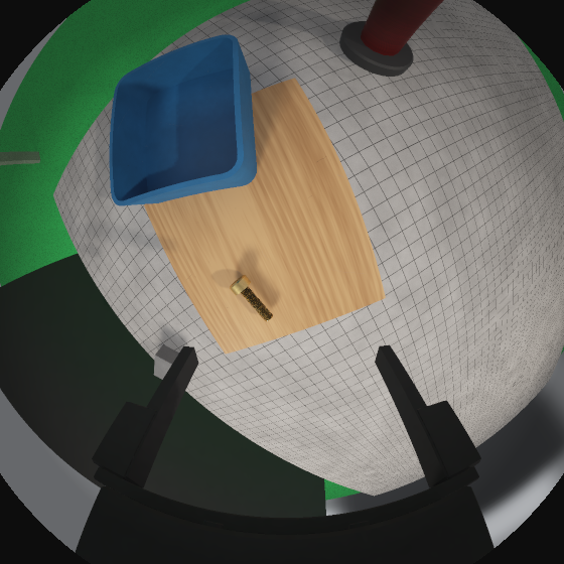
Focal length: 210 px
(1) Tell me if the block at 164,361 is farther away than the bin at 183,125.
Solution: Yes.
(2) Camera distance of the bolt at 250,296?
Solution: Depth: 8.9 inches.
(3) Depth estimate for pixel 62,371, please.
Solution: I'd estimate 10.8 inches.
(4) Estimate depth: pixel 300,401.
Solution: Pixel 300,401 sits about 12.0 inches away.
